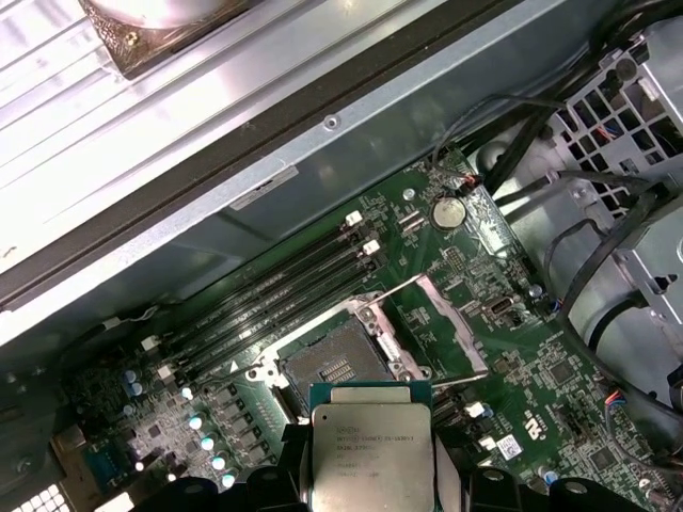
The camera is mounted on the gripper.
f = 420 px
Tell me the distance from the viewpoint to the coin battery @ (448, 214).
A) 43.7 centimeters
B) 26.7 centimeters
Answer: B
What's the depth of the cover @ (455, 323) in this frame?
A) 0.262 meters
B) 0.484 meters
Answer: A
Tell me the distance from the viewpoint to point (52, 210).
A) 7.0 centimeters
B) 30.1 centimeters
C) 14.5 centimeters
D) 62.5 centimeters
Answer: B
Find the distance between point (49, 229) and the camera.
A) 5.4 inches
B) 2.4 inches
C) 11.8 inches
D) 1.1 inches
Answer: C
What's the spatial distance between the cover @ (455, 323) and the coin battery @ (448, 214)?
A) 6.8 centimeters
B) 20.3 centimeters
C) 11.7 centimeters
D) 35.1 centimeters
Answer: A
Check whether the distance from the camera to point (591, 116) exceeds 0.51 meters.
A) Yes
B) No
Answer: B
